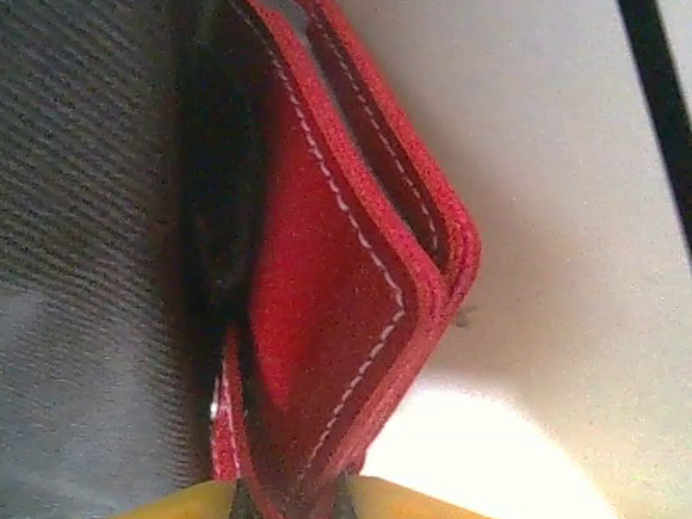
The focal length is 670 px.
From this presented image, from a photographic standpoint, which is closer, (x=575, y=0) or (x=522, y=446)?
(x=575, y=0)

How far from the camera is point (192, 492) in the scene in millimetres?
82

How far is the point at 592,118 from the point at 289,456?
5.8 cm

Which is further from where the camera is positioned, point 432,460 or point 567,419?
point 432,460

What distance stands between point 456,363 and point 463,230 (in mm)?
27

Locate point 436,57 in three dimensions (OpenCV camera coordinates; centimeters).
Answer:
(1.3, -2.9, 9.8)

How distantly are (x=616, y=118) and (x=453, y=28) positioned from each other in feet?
0.088

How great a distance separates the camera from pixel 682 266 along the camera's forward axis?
7.7cm

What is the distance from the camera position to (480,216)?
3.84 inches

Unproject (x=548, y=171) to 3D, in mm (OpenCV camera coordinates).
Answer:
(25, -11, 88)

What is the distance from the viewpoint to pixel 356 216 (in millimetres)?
81

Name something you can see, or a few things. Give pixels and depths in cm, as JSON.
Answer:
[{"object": "red stitched pencil case", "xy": [337, 276], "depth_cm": 8.4}]

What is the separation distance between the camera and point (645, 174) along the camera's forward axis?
7.8cm

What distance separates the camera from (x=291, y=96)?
0.088 m

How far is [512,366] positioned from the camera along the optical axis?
99 mm

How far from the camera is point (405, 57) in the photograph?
4.03 inches

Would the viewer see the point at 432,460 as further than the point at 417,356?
Yes

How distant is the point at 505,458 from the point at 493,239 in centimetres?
3.4
